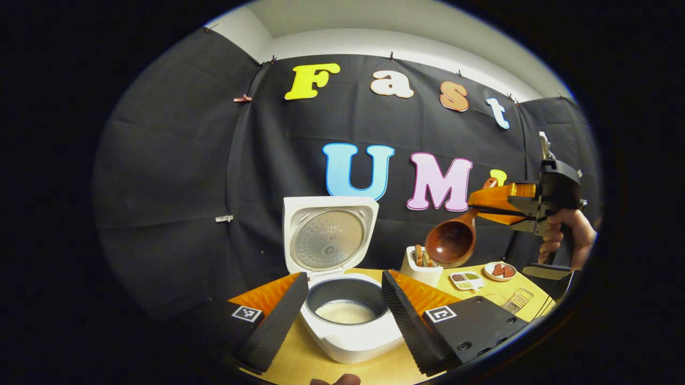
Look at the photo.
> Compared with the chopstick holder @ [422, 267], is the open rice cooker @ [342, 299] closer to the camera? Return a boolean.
True
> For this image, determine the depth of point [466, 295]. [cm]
42.3 centimeters
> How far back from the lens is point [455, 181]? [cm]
74.1 centimeters
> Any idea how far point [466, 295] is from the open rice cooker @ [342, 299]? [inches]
19.3 inches
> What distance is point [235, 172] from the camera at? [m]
0.779 meters
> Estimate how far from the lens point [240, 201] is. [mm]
799 millimeters
